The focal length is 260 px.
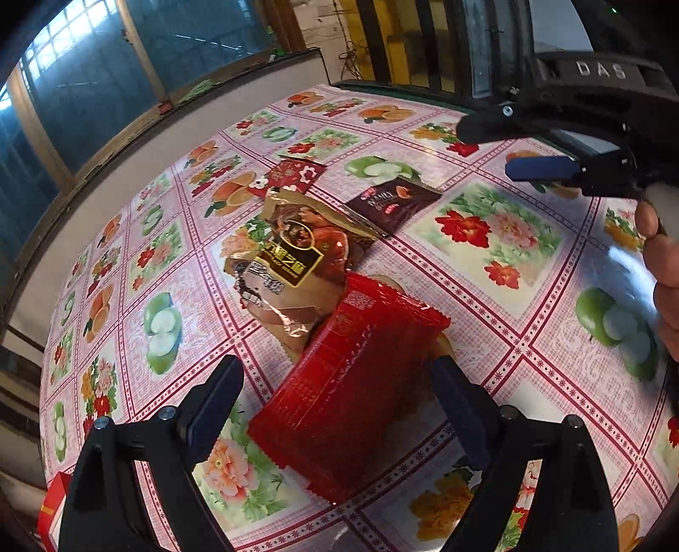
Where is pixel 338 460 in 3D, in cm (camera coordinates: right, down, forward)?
(0.0, 7.8, 9.8)

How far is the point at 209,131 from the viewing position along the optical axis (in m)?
0.921

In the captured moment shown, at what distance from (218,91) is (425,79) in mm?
1011

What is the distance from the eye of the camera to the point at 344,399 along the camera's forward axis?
0.365 feet

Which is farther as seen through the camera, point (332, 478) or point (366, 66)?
point (366, 66)

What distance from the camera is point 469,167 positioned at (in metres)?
0.209

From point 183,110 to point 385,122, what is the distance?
1033 mm

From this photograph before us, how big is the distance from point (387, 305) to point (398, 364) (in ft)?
0.103

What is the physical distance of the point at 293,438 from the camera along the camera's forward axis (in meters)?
0.106

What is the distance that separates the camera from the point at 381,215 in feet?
0.566

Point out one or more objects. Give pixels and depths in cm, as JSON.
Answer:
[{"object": "small red flowered packet", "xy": [293, 174], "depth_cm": 23.4}, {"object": "floral tablecloth", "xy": [488, 306], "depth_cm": 13.4}, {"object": "brown-gold packet", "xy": [293, 263], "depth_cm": 13.9}, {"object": "large red packet", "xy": [344, 395], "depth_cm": 11.2}, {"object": "dark brown packet", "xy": [393, 204], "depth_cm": 17.6}]

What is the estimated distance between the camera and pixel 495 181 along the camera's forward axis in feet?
0.628

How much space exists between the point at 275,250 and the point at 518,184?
8.53 inches

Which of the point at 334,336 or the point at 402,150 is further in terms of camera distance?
the point at 402,150

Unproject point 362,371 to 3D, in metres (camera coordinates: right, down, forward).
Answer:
(0.011, 0.040, 0.117)

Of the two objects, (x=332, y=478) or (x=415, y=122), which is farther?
(x=415, y=122)

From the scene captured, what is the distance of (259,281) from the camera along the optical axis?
13.9 cm

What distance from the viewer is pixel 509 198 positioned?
0.578 feet
